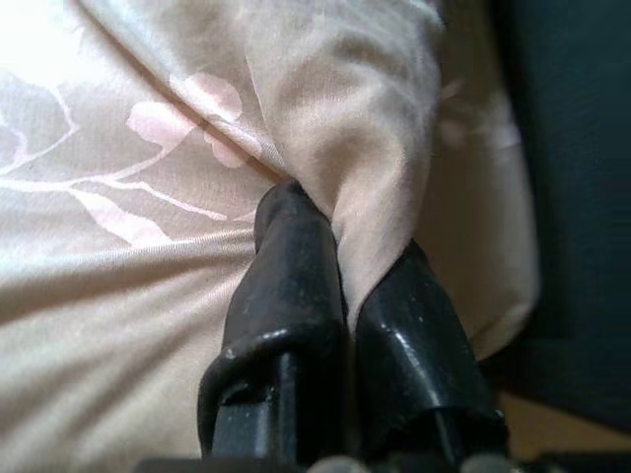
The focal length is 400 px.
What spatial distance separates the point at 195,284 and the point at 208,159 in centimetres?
3.3

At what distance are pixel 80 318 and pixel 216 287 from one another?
0.030m

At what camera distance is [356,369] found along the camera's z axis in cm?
6.0

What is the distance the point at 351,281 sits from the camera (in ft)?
0.203

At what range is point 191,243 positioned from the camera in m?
0.097

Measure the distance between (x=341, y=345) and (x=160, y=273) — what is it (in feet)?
0.180

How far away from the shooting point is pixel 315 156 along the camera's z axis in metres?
0.073

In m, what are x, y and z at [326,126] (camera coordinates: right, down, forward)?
(0.002, -0.019, 0.072)

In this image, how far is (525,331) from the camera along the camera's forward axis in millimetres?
330

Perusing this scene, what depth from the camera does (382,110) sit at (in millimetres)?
69

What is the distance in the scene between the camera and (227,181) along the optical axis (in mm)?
104

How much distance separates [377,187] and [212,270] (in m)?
0.050

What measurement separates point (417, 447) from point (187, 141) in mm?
87

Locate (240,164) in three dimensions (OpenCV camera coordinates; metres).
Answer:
(-0.020, -0.018, 0.105)

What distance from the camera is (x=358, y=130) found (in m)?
0.069

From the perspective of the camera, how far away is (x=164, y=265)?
0.095 m

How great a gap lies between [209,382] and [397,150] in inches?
1.91

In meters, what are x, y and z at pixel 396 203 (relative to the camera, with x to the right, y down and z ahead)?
(0.013, -0.004, 0.063)
